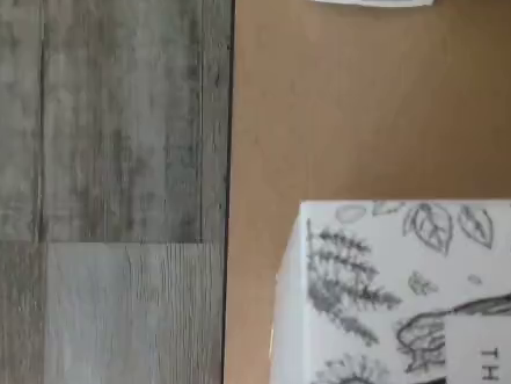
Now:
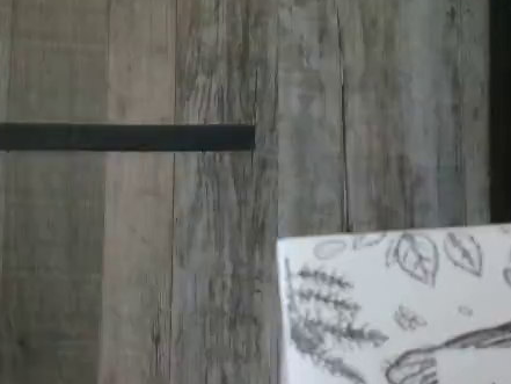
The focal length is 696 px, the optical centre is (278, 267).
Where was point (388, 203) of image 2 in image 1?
[99, 193]
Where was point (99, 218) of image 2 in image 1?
out of view
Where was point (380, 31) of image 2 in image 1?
out of view
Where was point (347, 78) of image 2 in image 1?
[48, 32]
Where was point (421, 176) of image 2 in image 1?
[143, 159]
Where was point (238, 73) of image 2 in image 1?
out of view
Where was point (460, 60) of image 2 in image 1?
[200, 9]
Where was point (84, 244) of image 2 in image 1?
out of view
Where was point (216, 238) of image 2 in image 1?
out of view
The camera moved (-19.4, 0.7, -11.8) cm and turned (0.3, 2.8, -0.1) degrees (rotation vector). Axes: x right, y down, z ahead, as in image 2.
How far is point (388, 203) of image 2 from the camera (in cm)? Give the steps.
Match in image 1: (99, 193)
Lens distortion: small
With the camera's turn undone = (99, 193) rotated by (-0.3, -2.8, 0.1) degrees = (62, 195)
Parallax in x = 62 - 388 = -326 px
Pixels from centre = 62 - 278 = -216 px
Depth = (focal length * move right - pixels from centre * move ahead) / parallax = (696 * (-19.4) - (-216) * (-11.8)) / (-326) = (-13502.4 - 2548.8) / (-326) = -16051.2 / (-326) = 49.2 cm
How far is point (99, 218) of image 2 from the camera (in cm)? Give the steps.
Match in image 1: out of view, so can't triangulate
Depth ~ 47.5 cm
